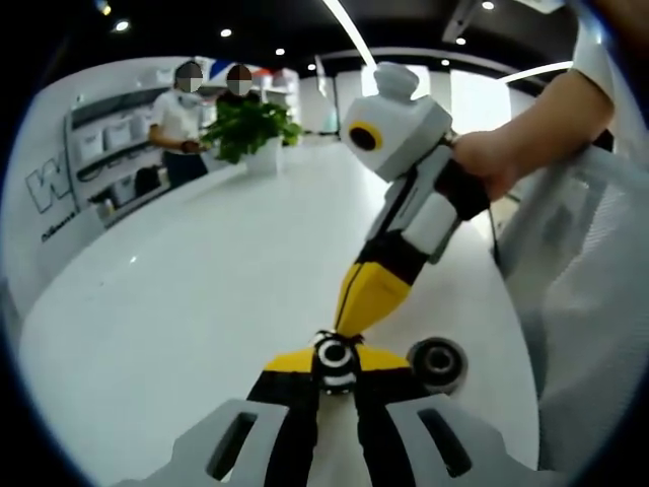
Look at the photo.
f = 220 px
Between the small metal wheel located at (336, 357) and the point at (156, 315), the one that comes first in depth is the small metal wheel located at (336, 357).
